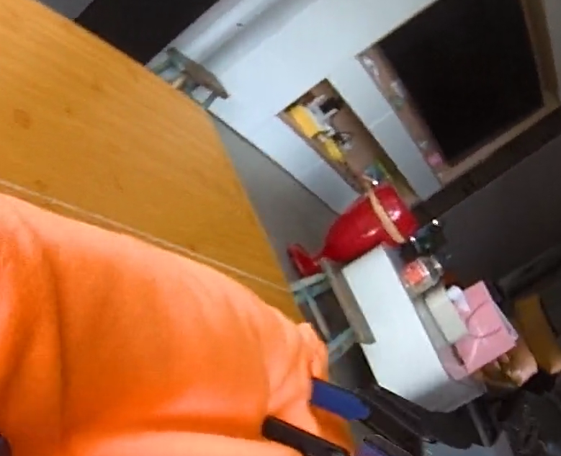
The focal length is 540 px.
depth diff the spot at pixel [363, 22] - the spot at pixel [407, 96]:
-0.61 metres.
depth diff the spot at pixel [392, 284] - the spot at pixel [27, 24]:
1.62 metres.
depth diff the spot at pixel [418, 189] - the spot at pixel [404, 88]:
0.98 metres.
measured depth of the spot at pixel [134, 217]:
0.33 metres.
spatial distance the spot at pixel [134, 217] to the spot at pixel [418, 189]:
4.01 metres.
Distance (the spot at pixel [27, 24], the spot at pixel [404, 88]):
3.03 metres.
